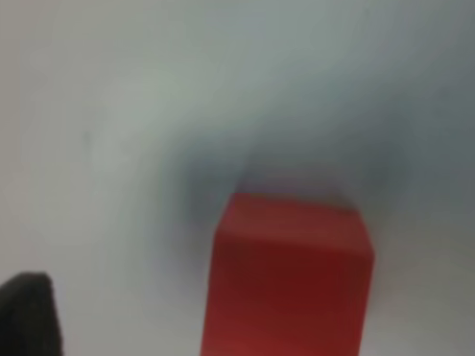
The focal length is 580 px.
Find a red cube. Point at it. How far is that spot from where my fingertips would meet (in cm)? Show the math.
Where the fingertips would meet: at (279, 293), depth ≈ 12.0 cm
Red cube: at (287, 286), depth ≈ 14.5 cm
Ahead = object depth − fingertip depth = 14.5 − 12.0 = 2.5 cm
Right of the fingertips ≈ 0.2 cm
Down from the fingertips ≈ 0.5 cm
Straight-line distance = √(ahead² + right² + down²) = √(2.5² + 0.2² + 0.5²) = 2.6 cm
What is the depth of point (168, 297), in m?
0.19
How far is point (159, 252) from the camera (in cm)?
18.7
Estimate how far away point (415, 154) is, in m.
0.18
